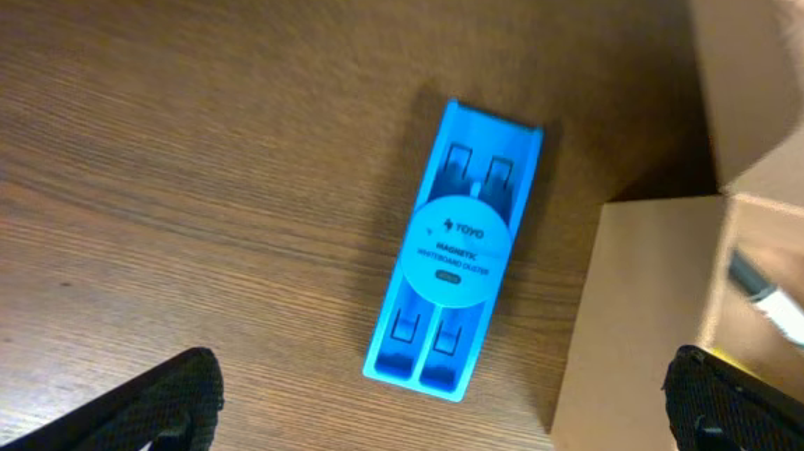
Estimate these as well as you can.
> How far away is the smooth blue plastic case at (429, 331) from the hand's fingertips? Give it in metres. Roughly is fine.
0.14 meters
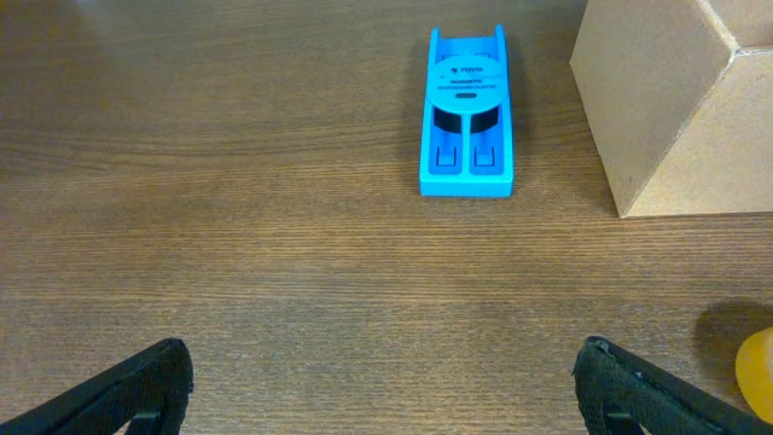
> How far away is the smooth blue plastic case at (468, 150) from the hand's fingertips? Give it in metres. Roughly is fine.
0.16 meters
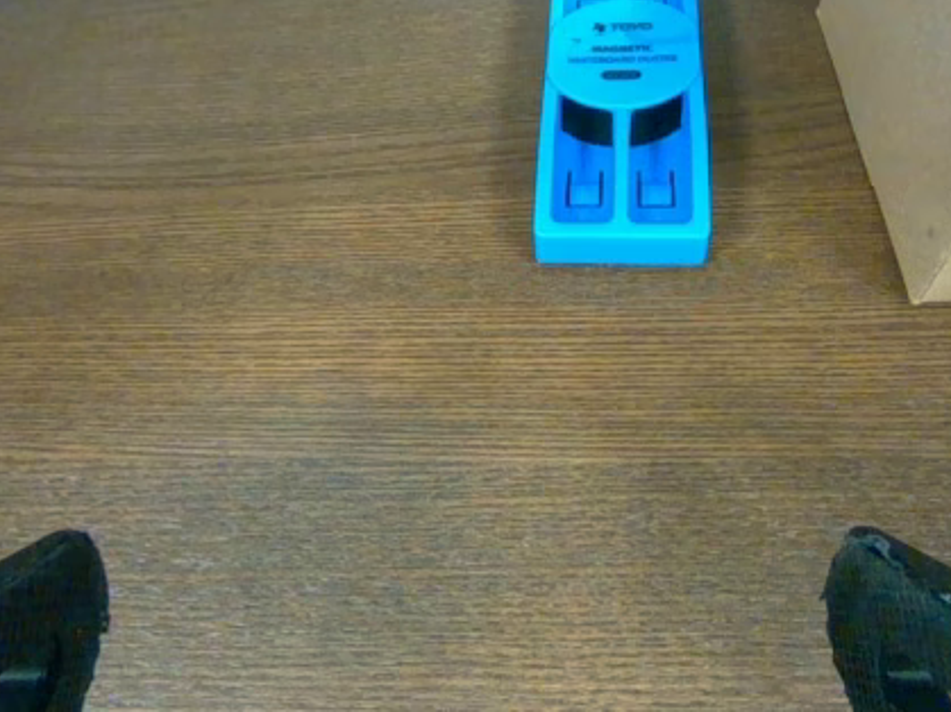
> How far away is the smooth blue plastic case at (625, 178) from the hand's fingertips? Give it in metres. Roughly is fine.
0.16 meters
